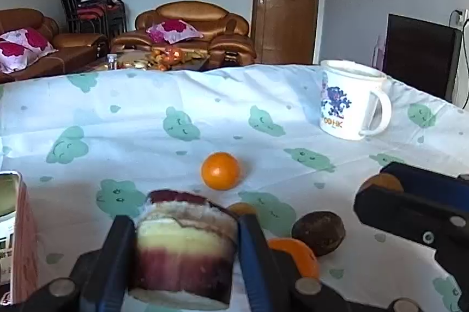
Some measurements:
<question>Is this statement true or false: the larger orange seen at column 220, row 169 is not to the right of the dark wrinkled fruit seen at column 320, row 230?
1) true
2) false</question>
<answer>1) true</answer>
<question>Using only one horizontal arrow key, which one, right or left, walks a crosshair from the white mug onto the larger orange seen at column 220, row 169?
1) right
2) left</question>
<answer>2) left</answer>
<question>If the white mug must end up exactly halfway across the photo, which way does it travel, left or right?
1) right
2) left</question>
<answer>2) left</answer>
<question>Which fits the blank to make this false, farther from or closer to: 'the dark wrinkled fruit seen at column 320, row 230 is ___ the camera than the white mug'?
1) farther from
2) closer to</question>
<answer>1) farther from</answer>
<question>Moving straight from the camera at a steady speed, which of the dark wrinkled fruit seen at column 320, row 230 or the white mug would be reached later?
1) the white mug
2) the dark wrinkled fruit</question>
<answer>1) the white mug</answer>
